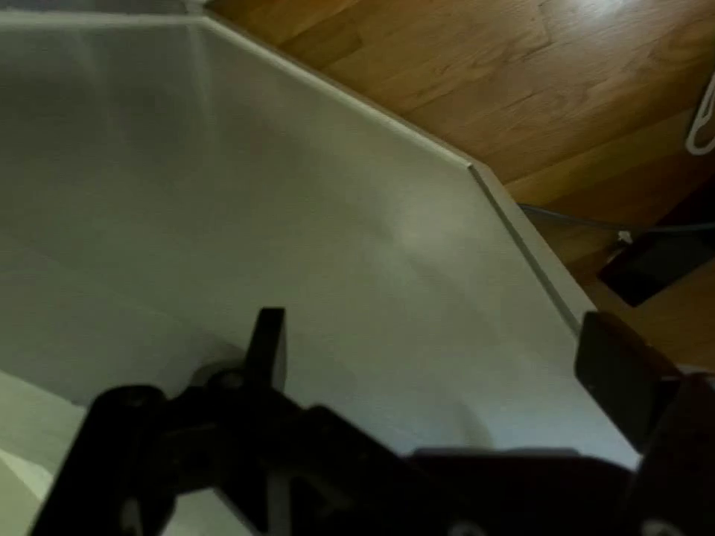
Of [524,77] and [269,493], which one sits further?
[524,77]

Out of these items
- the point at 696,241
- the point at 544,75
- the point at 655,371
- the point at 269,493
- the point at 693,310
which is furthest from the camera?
the point at 693,310

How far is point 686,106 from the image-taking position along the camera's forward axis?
841 mm

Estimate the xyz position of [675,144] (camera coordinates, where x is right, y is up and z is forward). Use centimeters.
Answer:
(48.1, 18.9, 86.3)

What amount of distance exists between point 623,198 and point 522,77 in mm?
256

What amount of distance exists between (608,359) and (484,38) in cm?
76.8

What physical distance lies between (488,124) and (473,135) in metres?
0.028

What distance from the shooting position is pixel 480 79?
2.744 feet

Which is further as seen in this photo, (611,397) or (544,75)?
(544,75)

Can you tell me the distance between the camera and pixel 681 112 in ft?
2.772

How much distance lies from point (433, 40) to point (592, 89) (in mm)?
247

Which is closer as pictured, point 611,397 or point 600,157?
point 611,397

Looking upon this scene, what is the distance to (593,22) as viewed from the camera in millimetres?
802

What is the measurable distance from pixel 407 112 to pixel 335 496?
0.828 meters

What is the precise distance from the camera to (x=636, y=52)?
81.5 centimetres

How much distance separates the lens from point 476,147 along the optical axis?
87.4 cm

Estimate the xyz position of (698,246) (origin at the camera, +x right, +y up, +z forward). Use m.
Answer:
(0.463, 0.029, 0.774)

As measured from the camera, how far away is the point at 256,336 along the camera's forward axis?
137 mm

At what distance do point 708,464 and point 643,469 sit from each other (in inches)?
0.46

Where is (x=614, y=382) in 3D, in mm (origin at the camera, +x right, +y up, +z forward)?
(66, -29, 144)

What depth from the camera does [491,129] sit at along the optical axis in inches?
33.99

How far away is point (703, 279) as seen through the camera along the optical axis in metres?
0.948

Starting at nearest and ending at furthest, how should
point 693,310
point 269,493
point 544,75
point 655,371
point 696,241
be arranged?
point 269,493 → point 655,371 → point 696,241 → point 544,75 → point 693,310
